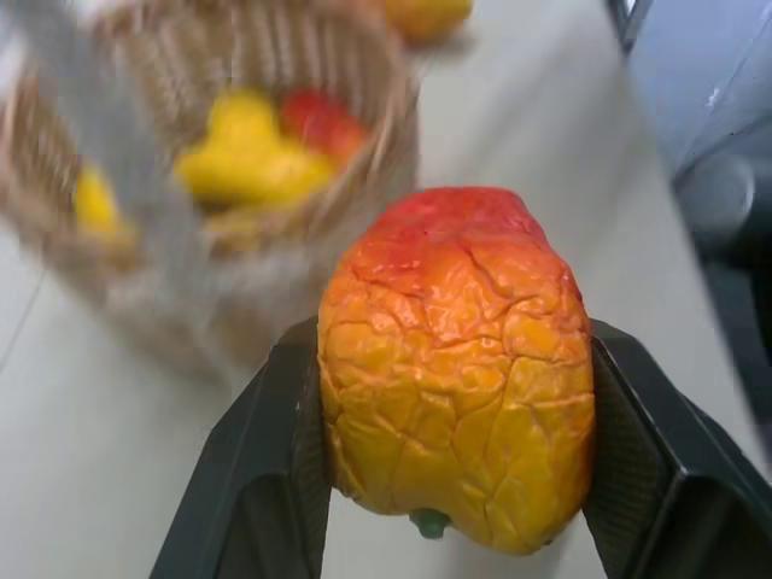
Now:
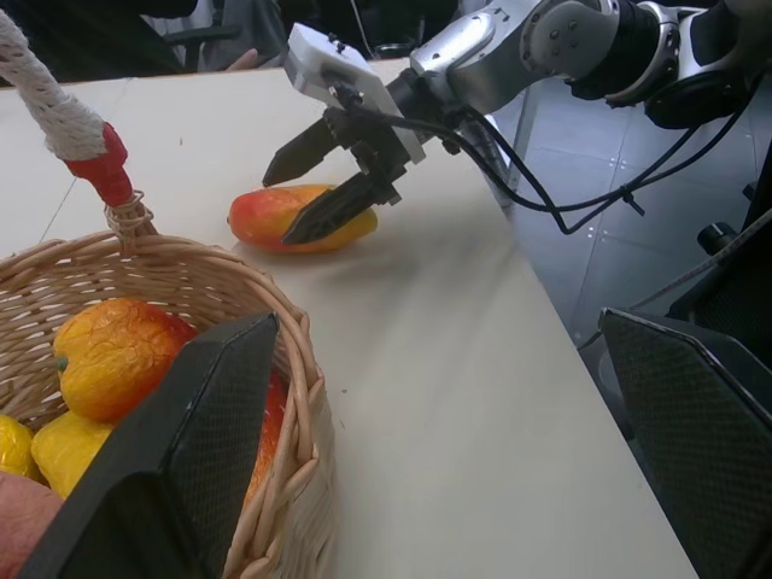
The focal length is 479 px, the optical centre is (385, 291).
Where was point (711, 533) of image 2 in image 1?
on the gripper
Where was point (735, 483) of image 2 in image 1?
on the gripper
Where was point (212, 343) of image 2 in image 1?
on the gripper
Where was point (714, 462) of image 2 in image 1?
on the gripper
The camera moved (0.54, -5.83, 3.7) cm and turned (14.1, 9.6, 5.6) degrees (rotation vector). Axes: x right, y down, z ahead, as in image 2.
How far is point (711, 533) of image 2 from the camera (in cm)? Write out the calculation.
Match in image 1: it moves with the camera, so can't triangulate
Depth by eye ≈ 6.9 cm
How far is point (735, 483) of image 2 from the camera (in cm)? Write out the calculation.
Match in image 1: it moves with the camera, so can't triangulate
Depth by eye ≈ 6.4 cm
